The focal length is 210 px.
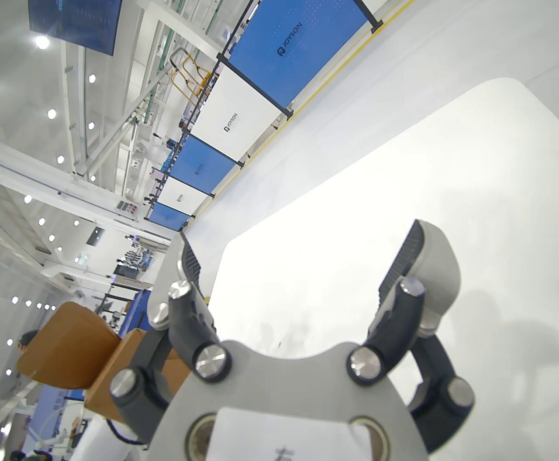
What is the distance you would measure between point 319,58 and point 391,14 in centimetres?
89.8

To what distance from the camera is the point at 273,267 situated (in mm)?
589

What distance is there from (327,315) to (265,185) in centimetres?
259.9

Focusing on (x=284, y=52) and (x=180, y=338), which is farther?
(x=284, y=52)

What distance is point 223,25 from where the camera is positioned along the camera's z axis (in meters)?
3.168

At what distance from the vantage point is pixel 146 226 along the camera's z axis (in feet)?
18.266

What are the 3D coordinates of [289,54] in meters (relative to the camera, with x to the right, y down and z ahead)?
(0.030, -2.173, 2.637)

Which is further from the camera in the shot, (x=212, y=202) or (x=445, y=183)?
(x=212, y=202)

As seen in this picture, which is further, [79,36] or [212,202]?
[212,202]

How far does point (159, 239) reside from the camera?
5.682 meters

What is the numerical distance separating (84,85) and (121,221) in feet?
9.907

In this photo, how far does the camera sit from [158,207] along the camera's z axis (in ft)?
17.794

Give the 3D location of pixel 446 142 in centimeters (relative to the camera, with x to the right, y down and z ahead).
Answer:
(27.3, -13.9, 35.5)

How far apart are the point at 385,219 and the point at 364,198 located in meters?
0.077

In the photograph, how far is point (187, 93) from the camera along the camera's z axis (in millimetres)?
4162

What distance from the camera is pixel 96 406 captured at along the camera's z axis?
18.4 cm

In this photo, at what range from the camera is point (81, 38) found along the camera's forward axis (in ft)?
7.916

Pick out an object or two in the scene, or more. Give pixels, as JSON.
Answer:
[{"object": "carton", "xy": [70, 349]}]
